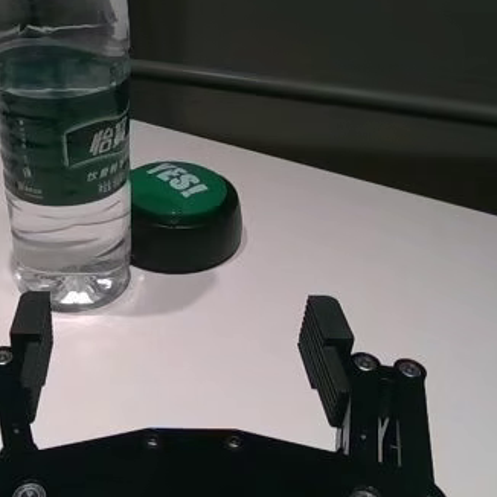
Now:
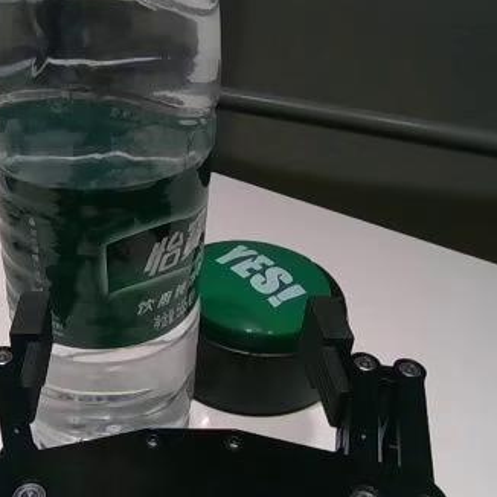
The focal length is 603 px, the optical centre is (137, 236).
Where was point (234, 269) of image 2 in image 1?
[158, 176]
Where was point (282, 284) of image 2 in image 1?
[192, 183]
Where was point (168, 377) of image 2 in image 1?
[109, 231]
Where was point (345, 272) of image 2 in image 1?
[248, 189]
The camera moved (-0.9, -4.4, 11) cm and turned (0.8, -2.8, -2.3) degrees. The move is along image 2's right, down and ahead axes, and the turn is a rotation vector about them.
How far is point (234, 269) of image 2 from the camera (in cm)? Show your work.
In image 1: (158, 176)
Lens distortion: small
With the camera's turn undone = (158, 176) rotated by (-0.8, 2.8, 2.3) degrees = (190, 186)
Parallax in y = 186 - 269 = -83 px
Pixels from centre = 186 - 236 = -50 px
Depth = (focal length * move down - pixels from centre * move ahead) / parallax = (603 * (-4.4) - (-50) * 11) / (-83) = (-2653.2 - (-550)) / (-83) = -2103.2 / (-83) = 25.3 cm
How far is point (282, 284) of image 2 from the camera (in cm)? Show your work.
In image 1: (192, 183)
Lens distortion: small
With the camera's turn undone = (192, 183) rotated by (-0.8, 2.8, 2.3) degrees = (224, 194)
Parallax in y = 194 - 284 = -90 px
Pixels from centre = 194 - 236 = -42 px
Depth = (focal length * move down - pixels from centre * move ahead) / parallax = (603 * (-4.4) - (-42) * 11) / (-90) = (-2653.2 - (-462)) / (-90) = -2191.2 / (-90) = 24.3 cm
